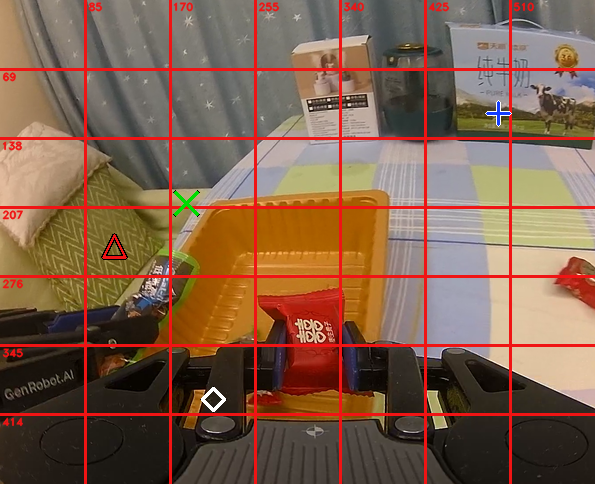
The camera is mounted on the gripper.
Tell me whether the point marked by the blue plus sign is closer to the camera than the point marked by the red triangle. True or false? true
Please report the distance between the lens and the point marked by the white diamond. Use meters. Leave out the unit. 0.066
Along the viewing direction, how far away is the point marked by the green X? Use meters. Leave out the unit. 1.010
